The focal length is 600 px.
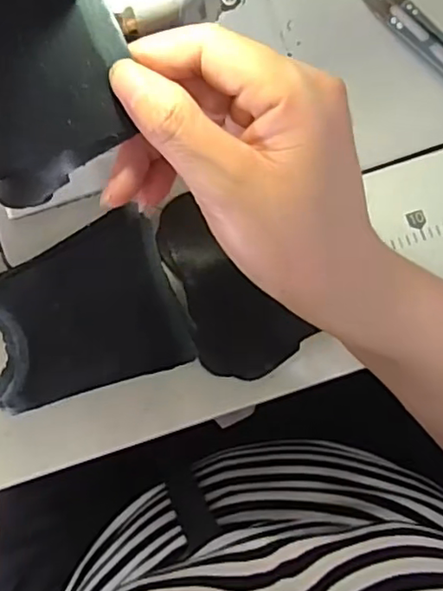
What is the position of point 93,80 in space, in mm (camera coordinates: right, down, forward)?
(-46, -78, 204)

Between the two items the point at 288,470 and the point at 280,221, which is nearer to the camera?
the point at 280,221

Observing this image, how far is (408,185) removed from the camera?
37.9 cm

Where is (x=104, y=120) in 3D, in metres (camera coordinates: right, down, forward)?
(-0.043, -0.064, 0.209)

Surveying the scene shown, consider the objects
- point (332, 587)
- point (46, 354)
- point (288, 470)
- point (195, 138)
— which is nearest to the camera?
point (195, 138)

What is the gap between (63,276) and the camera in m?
0.360

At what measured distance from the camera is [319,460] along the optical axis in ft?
1.487

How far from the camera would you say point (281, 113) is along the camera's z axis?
7.42 inches

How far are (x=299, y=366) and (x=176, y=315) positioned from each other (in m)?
0.085

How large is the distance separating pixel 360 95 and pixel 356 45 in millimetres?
33

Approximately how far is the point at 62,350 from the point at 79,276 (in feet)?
0.146

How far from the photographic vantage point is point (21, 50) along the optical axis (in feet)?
0.679

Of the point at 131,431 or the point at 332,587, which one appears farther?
the point at 131,431

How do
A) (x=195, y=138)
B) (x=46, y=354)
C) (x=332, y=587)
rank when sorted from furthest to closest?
1. (x=46, y=354)
2. (x=332, y=587)
3. (x=195, y=138)

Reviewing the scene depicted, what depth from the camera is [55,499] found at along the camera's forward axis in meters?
0.502

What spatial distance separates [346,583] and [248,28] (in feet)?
1.015

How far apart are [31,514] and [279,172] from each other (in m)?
0.421

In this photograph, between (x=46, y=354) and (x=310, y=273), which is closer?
(x=310, y=273)

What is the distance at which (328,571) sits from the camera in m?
0.263

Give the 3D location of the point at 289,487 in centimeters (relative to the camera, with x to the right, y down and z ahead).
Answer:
(4.6, 12.7, 44.0)

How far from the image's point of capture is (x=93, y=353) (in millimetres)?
362

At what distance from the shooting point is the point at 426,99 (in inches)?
14.71

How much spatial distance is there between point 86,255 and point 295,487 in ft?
0.713
